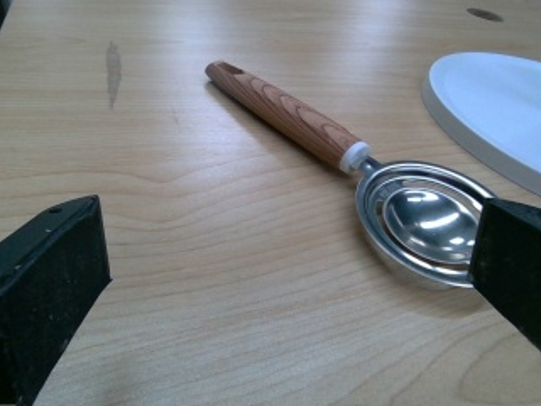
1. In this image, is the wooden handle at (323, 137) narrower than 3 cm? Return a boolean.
true
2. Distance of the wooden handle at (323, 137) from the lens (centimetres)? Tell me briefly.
Close to 18.6 cm.
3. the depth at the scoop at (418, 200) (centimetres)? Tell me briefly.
Depth: 16.4 cm.
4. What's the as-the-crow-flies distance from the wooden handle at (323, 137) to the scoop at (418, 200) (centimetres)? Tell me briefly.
Somewhere around 5.4 cm.
